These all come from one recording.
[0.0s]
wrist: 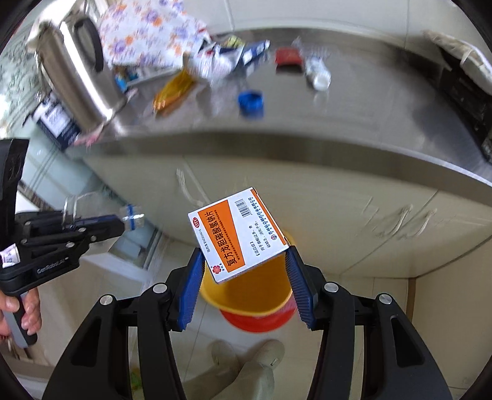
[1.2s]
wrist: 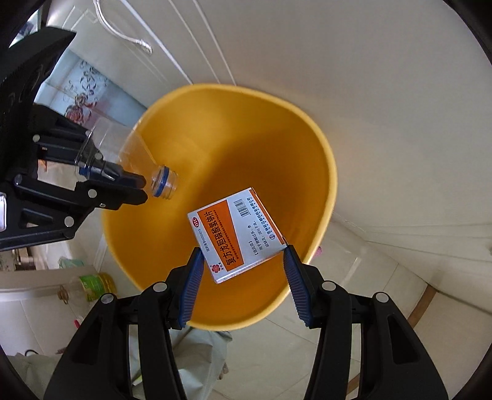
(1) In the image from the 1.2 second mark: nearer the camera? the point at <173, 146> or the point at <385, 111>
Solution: Should be the point at <385, 111>.
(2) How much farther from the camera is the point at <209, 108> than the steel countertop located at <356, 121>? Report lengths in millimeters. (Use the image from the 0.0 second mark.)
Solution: Roughly 61 millimetres farther from the camera.
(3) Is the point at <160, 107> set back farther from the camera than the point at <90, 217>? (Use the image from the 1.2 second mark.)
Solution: No.
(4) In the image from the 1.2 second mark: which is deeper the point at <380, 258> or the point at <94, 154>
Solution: the point at <380, 258>
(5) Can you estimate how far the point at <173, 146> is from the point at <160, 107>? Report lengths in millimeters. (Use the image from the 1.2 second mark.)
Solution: Looks like 63 millimetres.
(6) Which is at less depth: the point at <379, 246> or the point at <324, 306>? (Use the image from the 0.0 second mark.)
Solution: The nearer one is the point at <324, 306>.
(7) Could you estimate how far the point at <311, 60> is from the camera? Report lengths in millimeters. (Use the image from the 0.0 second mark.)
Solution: It's roughly 282 millimetres from the lens.
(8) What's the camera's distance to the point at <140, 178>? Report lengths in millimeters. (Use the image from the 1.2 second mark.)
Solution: Maybe 137 millimetres.
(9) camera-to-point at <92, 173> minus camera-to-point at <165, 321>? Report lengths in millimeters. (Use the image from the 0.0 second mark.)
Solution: I'd say 510 millimetres.
